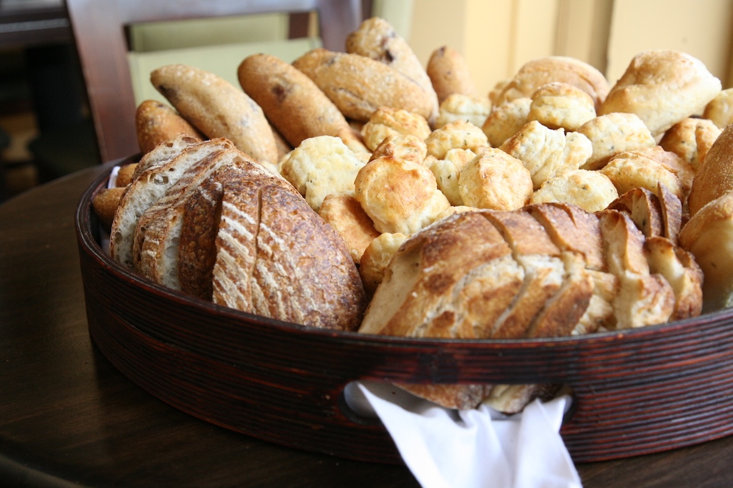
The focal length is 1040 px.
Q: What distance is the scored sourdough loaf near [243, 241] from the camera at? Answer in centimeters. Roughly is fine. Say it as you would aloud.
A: Sixty centimetres
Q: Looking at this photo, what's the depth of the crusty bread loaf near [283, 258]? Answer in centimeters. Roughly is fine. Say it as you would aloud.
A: Sixty centimetres
